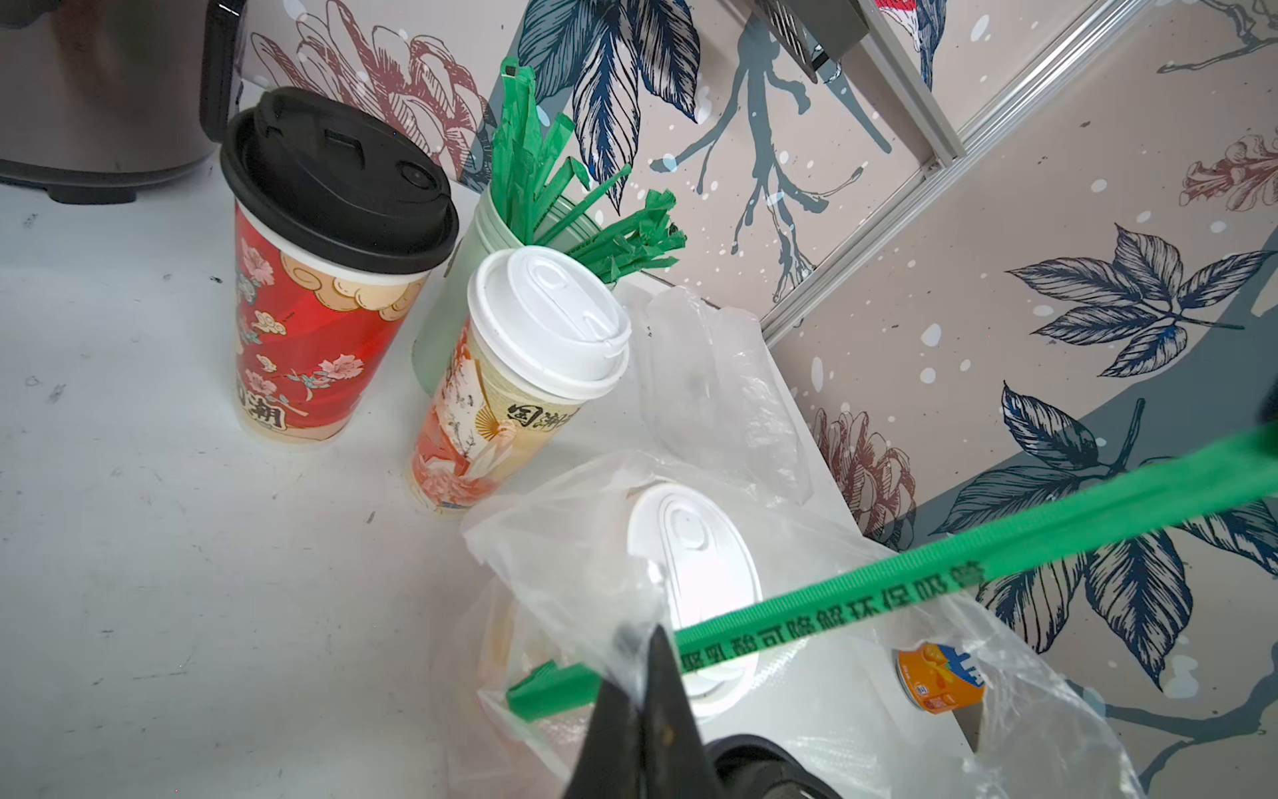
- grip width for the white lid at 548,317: 8.6 cm
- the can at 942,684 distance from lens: 49.8 cm
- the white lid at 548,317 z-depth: 20.9 cm
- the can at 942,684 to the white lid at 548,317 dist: 58.6 cm
